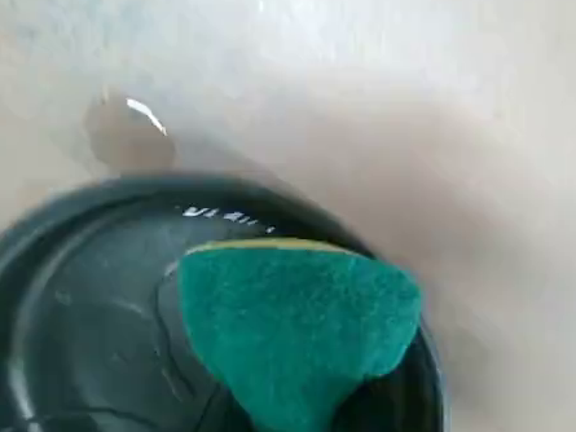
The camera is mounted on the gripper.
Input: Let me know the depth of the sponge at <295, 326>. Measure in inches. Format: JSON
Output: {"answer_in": 4.8}
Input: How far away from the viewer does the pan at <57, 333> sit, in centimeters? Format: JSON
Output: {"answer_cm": 18.6}
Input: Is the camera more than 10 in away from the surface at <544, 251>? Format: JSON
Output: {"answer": false}
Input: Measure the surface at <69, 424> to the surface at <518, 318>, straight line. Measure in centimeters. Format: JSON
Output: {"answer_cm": 17.1}
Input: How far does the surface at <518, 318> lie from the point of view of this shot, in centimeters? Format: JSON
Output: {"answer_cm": 16.7}
